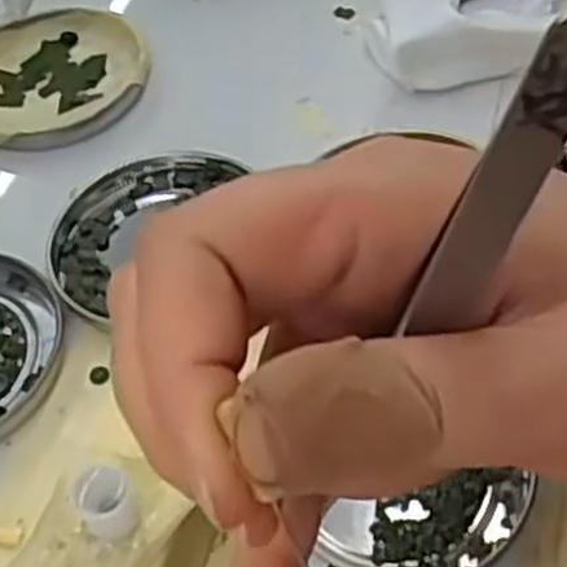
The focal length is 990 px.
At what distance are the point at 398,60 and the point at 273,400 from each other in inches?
10.33

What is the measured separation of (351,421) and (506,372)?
2.7 cm

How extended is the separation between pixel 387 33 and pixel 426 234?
0.24 meters

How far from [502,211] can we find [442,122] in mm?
255

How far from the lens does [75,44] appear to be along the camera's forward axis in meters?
0.42

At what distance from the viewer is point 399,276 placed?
161mm

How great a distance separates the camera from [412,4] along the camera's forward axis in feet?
1.26

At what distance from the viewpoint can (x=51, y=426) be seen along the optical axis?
303 millimetres

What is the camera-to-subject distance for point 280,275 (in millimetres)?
154

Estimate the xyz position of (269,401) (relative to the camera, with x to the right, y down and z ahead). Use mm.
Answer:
(-2, 16, 134)

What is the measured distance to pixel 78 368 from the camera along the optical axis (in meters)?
0.32

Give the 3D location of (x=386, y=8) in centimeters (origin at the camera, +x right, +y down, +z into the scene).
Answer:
(4.2, -11.2, 39.6)

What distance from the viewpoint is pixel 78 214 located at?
0.36 meters

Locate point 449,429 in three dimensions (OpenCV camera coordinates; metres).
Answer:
(0.025, 0.022, 0.150)

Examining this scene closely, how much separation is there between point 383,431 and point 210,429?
2.6cm

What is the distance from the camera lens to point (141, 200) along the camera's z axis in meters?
0.36

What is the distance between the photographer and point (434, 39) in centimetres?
36.7
